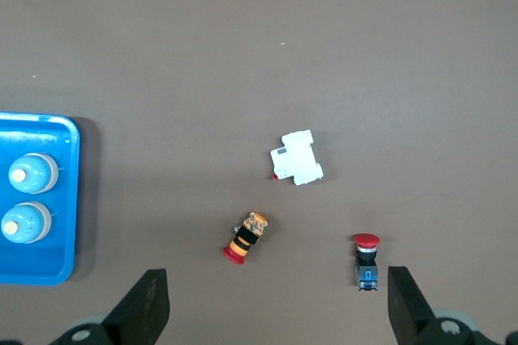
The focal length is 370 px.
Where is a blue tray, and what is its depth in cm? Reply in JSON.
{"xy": [43, 261], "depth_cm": 59.7}
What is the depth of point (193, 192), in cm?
59.4
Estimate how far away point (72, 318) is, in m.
0.60
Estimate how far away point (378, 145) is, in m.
0.59
